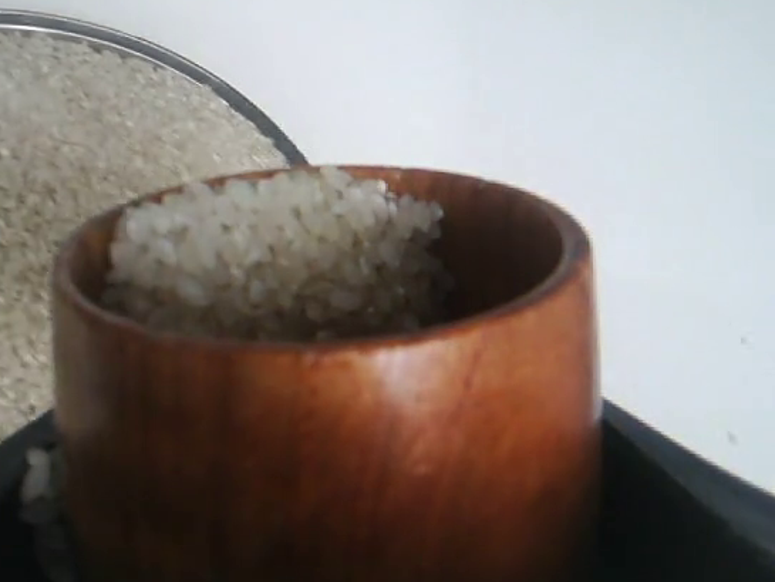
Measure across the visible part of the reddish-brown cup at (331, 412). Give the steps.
Real size ≈ 6.6 cm
Edge pixels: (56, 412), (597, 412)
Size in pixels = 597 - 56 = 541 px
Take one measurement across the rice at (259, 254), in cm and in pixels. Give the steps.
Real size ≈ 5.4 cm
Edge pixels: (111, 254), (431, 254)
Size in pixels = 431 - 111 = 320 px
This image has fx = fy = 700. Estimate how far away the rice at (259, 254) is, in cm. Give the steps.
Distance = focal length · real size / size in pixels = 700 · 5.4 / 320 = 11.8 cm
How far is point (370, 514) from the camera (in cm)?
7.0
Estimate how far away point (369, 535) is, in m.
0.070
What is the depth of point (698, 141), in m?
0.376
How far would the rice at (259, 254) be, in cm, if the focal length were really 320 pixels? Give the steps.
Distance = focal length · real size / size in pixels = 320 · 5.4 / 320 = 5.4 cm
